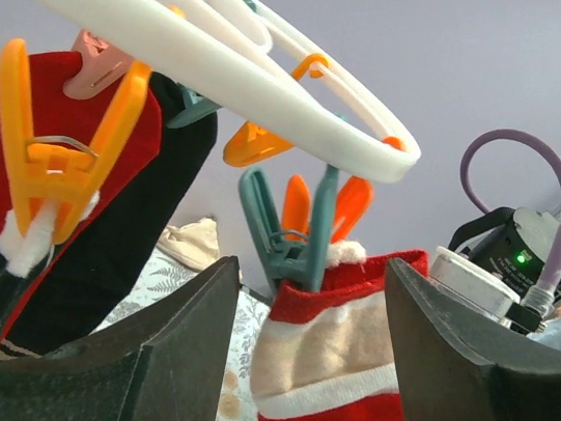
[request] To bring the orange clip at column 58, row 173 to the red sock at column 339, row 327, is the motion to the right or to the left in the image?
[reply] Right.
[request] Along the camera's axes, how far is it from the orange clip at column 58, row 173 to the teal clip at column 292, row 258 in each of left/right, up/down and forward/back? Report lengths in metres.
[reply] 0.051 m right / 0.026 m down / 0.054 m forward.
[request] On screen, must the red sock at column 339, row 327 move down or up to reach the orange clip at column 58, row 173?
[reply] Up.
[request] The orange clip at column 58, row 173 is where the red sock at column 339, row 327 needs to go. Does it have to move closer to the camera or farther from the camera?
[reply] Closer.
